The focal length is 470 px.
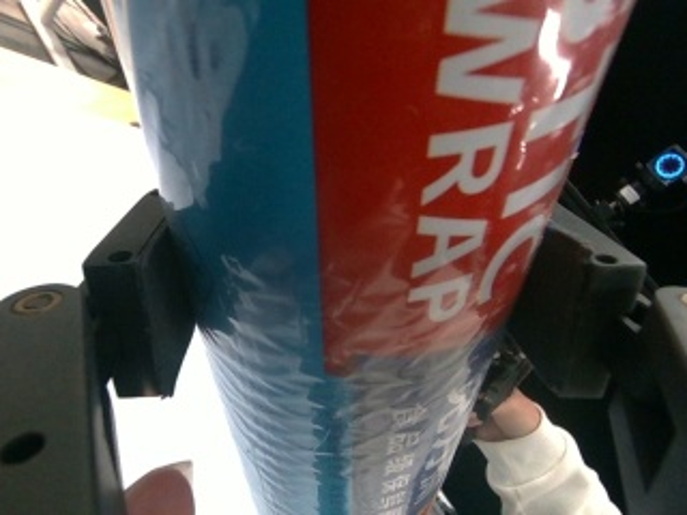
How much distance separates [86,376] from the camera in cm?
5.8

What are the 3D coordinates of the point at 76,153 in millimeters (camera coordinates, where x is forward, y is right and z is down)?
(401, -239, -93)

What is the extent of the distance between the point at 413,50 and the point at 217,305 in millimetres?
52

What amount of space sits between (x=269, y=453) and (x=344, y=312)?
4.9cm

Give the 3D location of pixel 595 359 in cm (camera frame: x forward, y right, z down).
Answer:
(8.8, 4.6, 1.9)

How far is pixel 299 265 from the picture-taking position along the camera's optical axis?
0.066 m

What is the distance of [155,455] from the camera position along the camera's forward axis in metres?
0.278

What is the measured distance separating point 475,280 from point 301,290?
2.7 cm

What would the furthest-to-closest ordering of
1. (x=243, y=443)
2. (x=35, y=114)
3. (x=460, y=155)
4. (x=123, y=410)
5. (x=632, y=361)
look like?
(x=35, y=114)
(x=123, y=410)
(x=243, y=443)
(x=632, y=361)
(x=460, y=155)

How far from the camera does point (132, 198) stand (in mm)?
421

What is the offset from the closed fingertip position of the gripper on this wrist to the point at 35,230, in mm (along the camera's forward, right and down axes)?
(205, -214, -14)

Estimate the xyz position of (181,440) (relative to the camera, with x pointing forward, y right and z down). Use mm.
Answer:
(299, -107, 120)

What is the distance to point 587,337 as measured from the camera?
0.282 ft

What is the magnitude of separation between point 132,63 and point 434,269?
5.0cm

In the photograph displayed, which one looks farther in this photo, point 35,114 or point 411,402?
point 35,114

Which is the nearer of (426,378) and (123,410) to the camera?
(426,378)

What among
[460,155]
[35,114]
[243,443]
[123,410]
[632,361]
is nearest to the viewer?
[460,155]

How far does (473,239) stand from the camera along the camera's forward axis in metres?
0.067

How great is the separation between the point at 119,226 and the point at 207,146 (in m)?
0.037

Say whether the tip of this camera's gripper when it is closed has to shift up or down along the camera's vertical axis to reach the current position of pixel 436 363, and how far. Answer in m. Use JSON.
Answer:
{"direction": "down", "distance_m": 0.023}

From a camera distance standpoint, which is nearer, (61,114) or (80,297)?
(80,297)

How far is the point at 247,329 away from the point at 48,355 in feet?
0.097

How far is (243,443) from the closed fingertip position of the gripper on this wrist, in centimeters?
5.3

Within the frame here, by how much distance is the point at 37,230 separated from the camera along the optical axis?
0.315 m

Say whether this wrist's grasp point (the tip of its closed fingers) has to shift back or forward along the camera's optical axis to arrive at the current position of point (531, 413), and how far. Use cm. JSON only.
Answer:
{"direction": "forward", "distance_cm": 32.6}

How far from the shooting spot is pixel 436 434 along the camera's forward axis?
0.324 feet

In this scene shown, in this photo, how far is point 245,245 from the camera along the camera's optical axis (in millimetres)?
67
